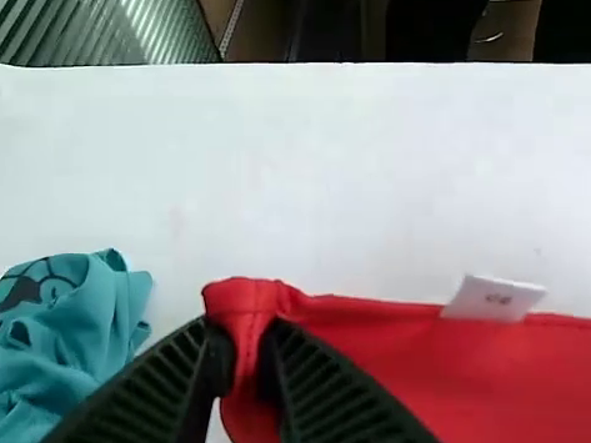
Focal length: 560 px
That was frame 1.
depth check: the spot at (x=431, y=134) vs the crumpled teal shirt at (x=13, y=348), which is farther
spot at (x=431, y=134)
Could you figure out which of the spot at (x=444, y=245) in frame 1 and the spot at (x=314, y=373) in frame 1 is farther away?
spot at (x=444, y=245) in frame 1
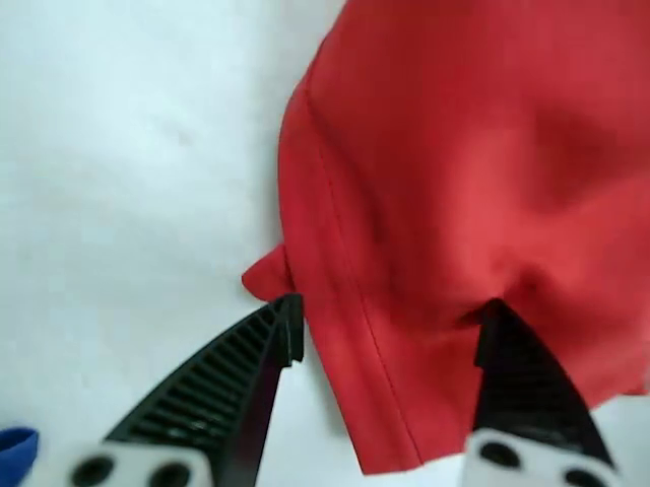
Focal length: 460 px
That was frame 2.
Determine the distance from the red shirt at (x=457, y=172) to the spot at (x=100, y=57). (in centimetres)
11.1
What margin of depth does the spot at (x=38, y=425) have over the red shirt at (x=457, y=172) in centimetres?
5.6
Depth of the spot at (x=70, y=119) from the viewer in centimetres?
14.5
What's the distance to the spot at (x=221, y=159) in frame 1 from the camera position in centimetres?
45.2
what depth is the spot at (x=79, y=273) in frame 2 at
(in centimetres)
15.8
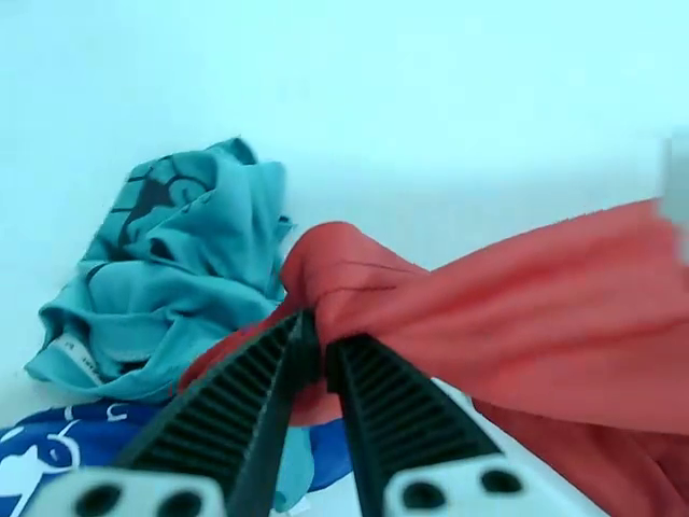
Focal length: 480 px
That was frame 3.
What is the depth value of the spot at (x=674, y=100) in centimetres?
27.4
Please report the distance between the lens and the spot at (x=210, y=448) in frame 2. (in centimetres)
8.1
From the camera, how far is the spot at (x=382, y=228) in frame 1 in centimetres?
39.7
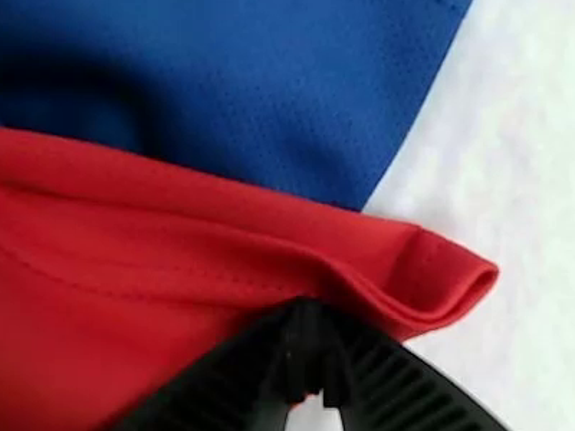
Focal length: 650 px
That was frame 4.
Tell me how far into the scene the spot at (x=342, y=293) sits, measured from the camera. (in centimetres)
13.0
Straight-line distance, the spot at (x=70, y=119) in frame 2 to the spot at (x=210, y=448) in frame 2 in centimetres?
11.5
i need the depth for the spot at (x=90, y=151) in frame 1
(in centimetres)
47.5
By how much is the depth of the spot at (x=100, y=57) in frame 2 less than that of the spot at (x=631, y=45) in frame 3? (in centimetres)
14.4
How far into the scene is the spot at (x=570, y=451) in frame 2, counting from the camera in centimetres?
7.5
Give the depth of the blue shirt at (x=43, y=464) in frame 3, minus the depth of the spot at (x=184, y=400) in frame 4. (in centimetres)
15.9
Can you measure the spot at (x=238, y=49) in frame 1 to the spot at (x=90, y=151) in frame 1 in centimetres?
89.7
